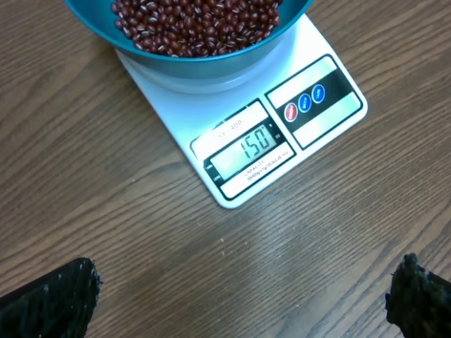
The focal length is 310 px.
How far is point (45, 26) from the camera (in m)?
0.27
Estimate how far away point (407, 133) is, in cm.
27.9
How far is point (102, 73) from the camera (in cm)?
26.7
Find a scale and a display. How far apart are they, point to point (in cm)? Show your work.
Scale: pixel (251, 119), depth ≈ 24.9 cm
Display: pixel (258, 141), depth ≈ 24.9 cm
Difference in the image plane ≈ 1.8 cm
Depth difference = 24.9 − 24.9 = 0.0 cm
Total distance = √(difference in the image plane² + depth difference²) = √(1.8² + 0.0²) = 1.8 cm
